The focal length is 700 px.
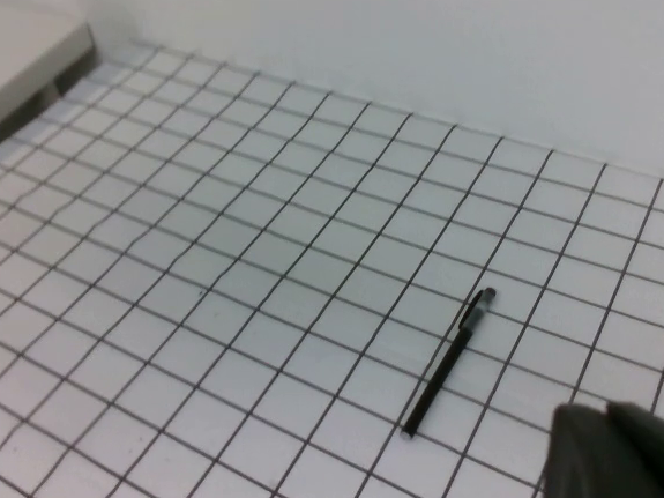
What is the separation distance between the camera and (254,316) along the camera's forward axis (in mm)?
564

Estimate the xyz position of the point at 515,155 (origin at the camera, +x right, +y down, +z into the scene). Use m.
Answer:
(0.176, -0.090, 0.678)

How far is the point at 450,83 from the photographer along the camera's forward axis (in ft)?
2.192

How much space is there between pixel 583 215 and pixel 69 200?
0.473m

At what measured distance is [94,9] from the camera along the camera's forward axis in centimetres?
84.3

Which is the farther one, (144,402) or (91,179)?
(91,179)

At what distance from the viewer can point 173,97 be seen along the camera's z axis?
78.0 cm

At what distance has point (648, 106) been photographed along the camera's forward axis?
0.593m

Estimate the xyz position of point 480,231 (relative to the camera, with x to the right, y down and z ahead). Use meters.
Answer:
(0.130, -0.015, 0.614)

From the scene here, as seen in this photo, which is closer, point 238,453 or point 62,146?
point 238,453

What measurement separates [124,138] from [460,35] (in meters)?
0.353

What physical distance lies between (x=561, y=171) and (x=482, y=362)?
231 millimetres

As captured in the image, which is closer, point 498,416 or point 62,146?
point 498,416

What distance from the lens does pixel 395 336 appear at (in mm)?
541

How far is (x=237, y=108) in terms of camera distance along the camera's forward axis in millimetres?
759

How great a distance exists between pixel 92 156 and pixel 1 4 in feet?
1.198

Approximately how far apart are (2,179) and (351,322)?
393mm

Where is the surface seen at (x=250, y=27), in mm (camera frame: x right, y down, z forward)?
(-86, -232, 742)

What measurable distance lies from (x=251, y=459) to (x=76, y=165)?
380 millimetres

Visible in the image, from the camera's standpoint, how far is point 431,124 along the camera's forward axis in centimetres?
71.9

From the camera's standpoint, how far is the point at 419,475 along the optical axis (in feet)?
1.517
